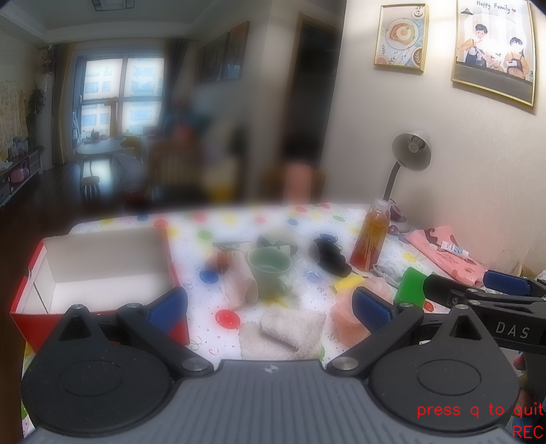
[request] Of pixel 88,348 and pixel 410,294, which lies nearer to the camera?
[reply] Pixel 88,348
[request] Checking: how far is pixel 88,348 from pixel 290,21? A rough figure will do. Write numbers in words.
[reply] Two hundred sixty-six centimetres
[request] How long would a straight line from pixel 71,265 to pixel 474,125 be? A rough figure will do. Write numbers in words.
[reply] One hundred thirty centimetres
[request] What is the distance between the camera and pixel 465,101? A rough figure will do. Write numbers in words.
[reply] Sixty-nine centimetres
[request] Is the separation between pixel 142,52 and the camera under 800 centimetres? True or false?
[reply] True
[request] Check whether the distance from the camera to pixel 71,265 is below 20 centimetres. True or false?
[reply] False
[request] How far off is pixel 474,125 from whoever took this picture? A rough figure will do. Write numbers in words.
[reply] Sixty-eight centimetres
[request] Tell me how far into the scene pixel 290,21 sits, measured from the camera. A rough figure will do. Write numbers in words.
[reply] One hundred eighty-two centimetres
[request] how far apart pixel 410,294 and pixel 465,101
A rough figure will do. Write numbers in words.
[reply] Eighty-one centimetres
